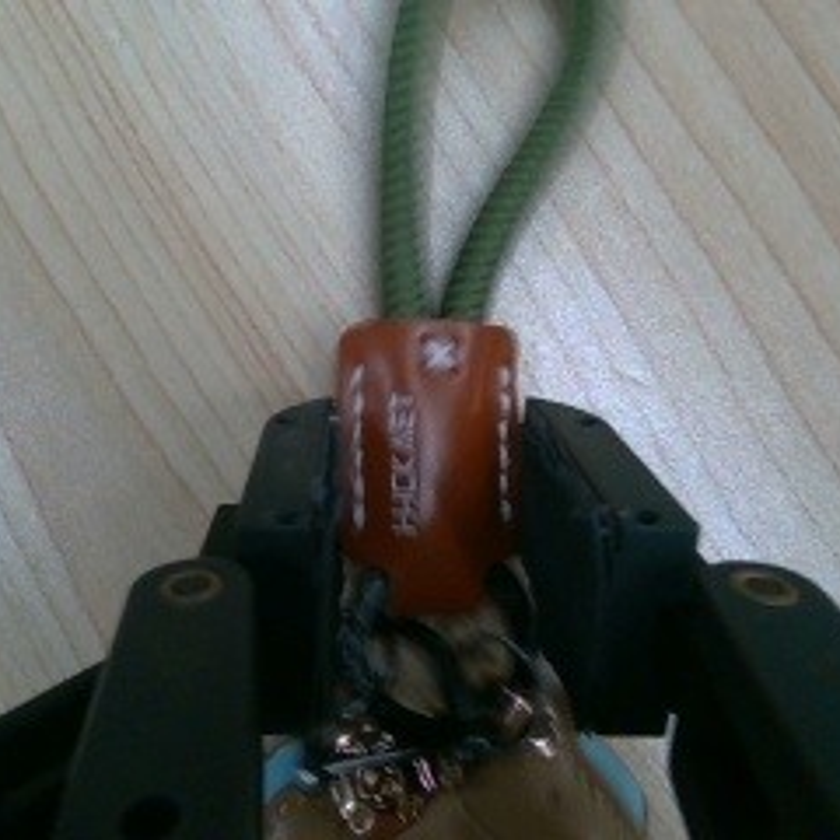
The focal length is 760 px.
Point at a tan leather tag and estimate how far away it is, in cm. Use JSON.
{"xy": [425, 372], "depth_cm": 8.5}
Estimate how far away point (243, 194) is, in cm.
11.4
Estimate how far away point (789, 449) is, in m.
0.111
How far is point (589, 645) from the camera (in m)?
0.074
